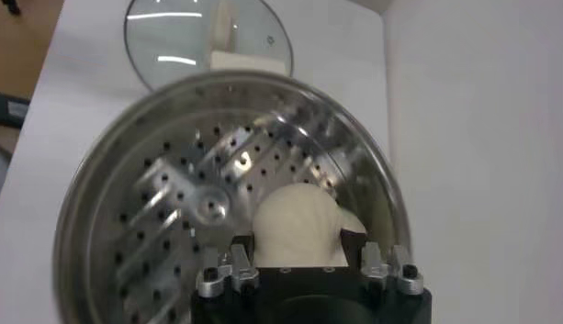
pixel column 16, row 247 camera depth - 36 cm
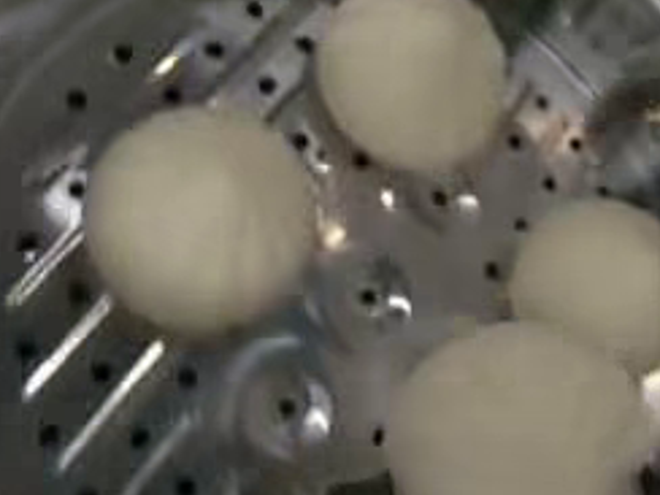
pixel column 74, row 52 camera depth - 34 cm
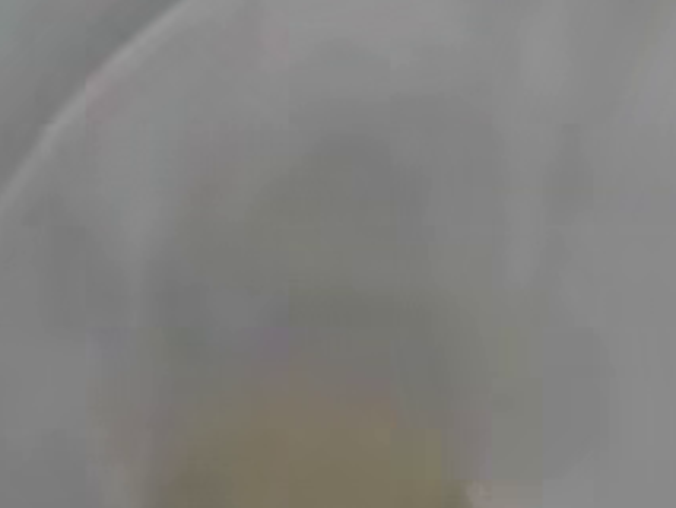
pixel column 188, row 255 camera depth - 23 cm
